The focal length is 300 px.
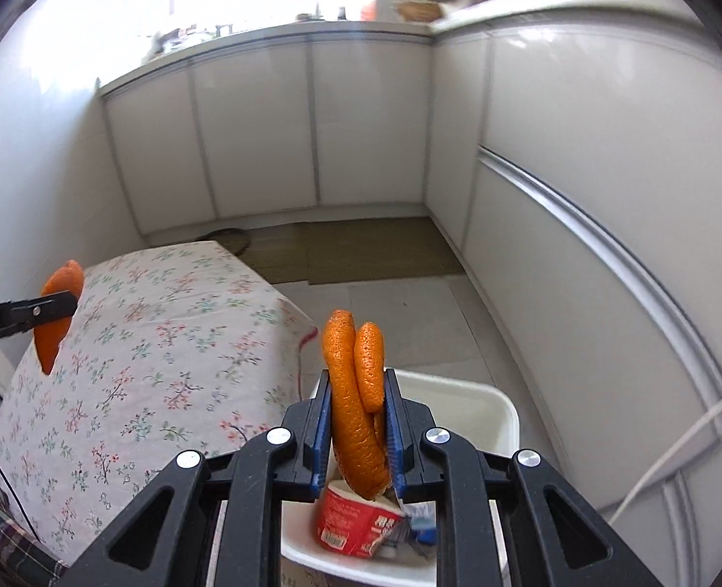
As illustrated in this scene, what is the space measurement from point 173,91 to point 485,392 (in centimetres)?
118.8

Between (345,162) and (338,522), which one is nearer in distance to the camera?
(338,522)

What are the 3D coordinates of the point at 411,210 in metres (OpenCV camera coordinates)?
(0.203, -0.332, 1.153)

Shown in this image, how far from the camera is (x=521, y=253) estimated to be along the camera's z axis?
522 mm

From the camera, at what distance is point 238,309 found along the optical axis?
0.412 m

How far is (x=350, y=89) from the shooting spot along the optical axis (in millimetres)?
809

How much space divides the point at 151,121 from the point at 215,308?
0.893 meters

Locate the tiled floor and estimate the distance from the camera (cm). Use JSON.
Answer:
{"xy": [412, 325], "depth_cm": 74.0}

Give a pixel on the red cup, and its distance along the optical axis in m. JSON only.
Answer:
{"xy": [357, 526], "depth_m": 0.290}

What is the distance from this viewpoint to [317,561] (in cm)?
17.3

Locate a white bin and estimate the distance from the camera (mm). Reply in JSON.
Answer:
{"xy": [504, 416], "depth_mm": 281}

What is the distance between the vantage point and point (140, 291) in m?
0.435

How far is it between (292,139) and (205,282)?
2.189 feet

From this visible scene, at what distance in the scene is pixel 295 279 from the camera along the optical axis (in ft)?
2.913

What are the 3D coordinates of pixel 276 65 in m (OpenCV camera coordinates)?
(-0.268, -0.733, 0.719)

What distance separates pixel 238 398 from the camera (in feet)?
0.979

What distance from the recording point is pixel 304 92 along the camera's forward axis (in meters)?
0.797

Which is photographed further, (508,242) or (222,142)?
(222,142)

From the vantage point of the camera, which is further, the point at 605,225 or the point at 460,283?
the point at 460,283

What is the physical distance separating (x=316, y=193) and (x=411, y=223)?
1.265 feet
